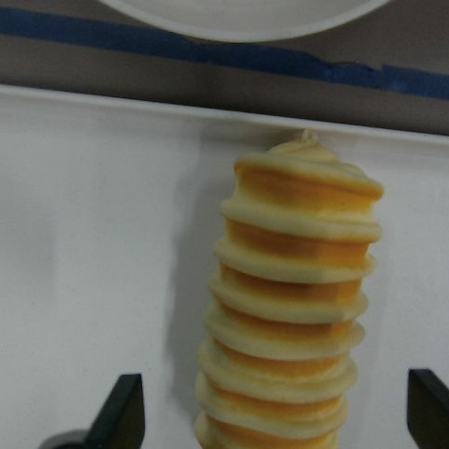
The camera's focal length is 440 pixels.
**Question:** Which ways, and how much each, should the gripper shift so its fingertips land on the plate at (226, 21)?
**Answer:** left: 1.7 centimeters / up: 12.9 centimeters / forward: 0.8 centimeters

